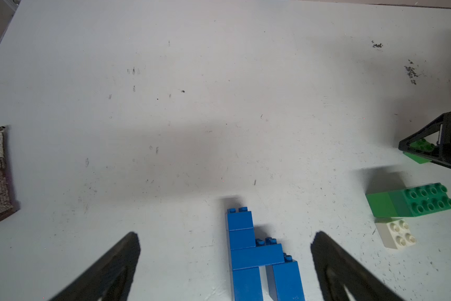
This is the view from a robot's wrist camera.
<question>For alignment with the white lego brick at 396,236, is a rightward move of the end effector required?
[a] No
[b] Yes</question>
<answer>[b]</answer>
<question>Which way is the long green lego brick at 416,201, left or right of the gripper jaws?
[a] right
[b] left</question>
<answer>[a]</answer>
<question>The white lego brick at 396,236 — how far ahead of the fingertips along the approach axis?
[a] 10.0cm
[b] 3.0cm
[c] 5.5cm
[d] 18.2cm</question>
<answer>[a]</answer>
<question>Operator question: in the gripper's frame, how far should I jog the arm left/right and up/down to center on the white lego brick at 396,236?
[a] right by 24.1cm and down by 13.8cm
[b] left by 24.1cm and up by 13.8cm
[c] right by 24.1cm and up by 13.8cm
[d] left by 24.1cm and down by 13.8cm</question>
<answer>[a]</answer>
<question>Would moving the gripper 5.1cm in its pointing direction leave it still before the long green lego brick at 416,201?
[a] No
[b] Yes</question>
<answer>[b]</answer>
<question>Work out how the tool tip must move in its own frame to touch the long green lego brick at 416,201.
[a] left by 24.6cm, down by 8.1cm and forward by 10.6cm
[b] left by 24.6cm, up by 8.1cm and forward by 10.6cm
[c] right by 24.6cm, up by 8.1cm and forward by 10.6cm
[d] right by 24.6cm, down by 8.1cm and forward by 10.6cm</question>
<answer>[d]</answer>
